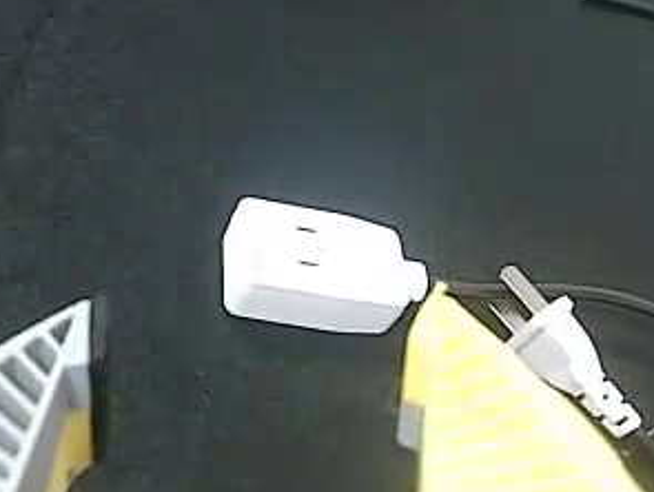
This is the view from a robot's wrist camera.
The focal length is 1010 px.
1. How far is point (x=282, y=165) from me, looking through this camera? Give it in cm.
32 cm
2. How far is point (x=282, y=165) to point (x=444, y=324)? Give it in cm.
19 cm
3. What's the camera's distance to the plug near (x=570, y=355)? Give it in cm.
29 cm
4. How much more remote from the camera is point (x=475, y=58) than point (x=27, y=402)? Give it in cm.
28 cm
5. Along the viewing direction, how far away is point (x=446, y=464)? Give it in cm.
11 cm
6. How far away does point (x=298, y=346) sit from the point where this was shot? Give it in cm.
28 cm
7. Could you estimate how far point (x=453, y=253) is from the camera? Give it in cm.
32 cm
